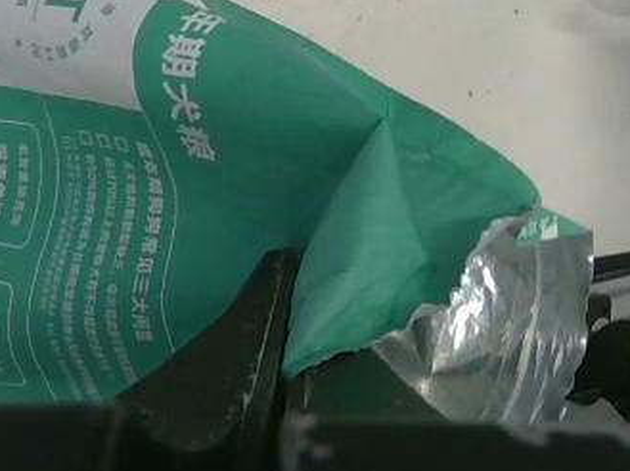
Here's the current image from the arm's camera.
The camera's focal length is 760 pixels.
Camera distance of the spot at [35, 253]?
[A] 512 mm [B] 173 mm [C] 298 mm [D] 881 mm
B
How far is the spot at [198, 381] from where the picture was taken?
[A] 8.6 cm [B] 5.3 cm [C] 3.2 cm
A
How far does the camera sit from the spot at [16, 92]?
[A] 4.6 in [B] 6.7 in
B
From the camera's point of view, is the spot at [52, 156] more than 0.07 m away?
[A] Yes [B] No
A
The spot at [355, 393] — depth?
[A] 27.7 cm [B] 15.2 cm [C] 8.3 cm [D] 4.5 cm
C
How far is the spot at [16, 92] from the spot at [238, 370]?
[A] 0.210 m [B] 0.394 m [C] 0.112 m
C
